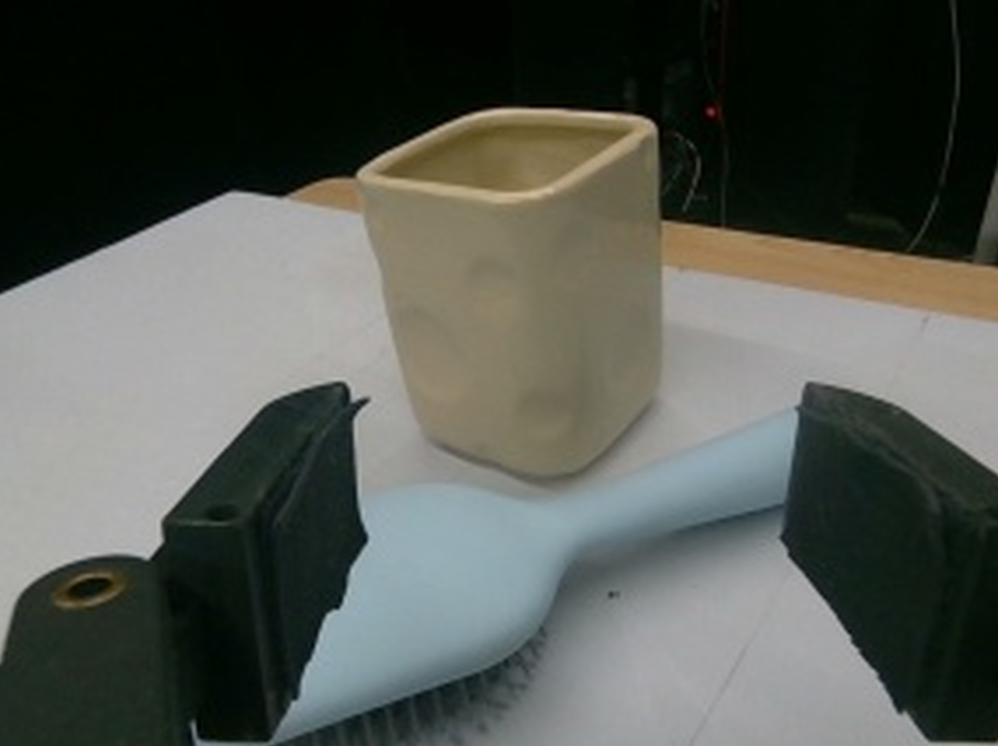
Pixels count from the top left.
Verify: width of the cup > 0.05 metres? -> yes
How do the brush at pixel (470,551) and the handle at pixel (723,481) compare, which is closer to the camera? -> the brush
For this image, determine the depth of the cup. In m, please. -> 0.208 metres
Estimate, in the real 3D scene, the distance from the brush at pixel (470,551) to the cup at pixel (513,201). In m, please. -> 0.095 metres
